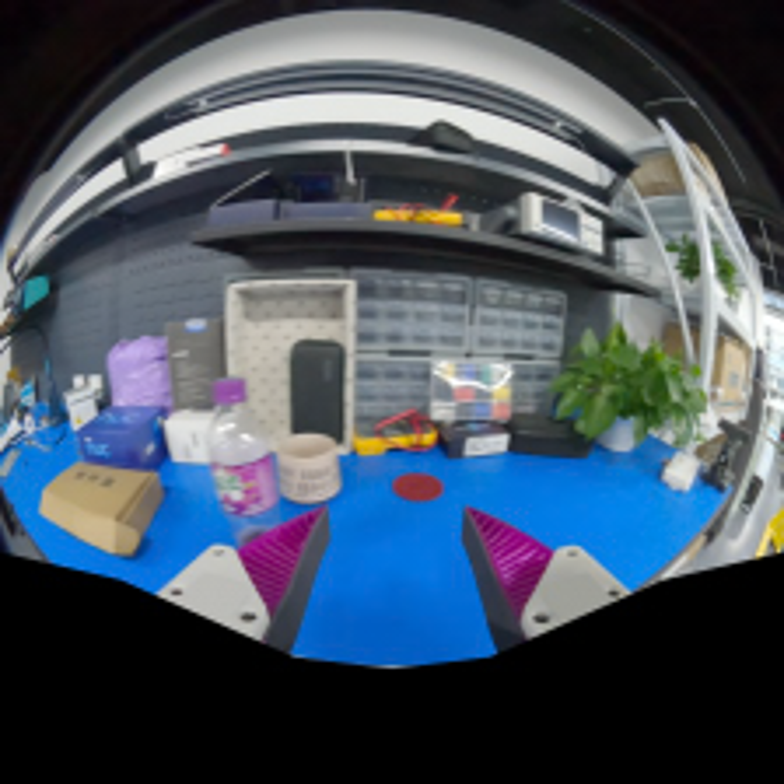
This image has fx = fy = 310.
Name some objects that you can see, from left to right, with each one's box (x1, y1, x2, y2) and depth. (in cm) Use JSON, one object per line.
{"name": "purple bag", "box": [108, 336, 172, 410], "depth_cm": 51.5}
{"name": "white box", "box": [164, 410, 214, 466], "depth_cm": 50.1}
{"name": "plastic bottle", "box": [210, 378, 280, 542], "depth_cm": 22.9}
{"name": "white box", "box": [224, 280, 357, 455], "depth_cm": 60.0}
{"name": "beige cup", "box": [276, 434, 343, 504], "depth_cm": 41.6}
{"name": "clear plastic organizer box", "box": [354, 270, 472, 354], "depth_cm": 66.8}
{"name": "clear plastic organizer box", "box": [354, 357, 560, 434], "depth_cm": 69.9}
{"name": "red round coaster", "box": [392, 472, 444, 500], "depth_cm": 51.8}
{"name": "clear plastic organizer box", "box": [472, 280, 567, 357], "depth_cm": 69.5}
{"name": "green potted plant", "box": [553, 322, 707, 452], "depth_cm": 49.3}

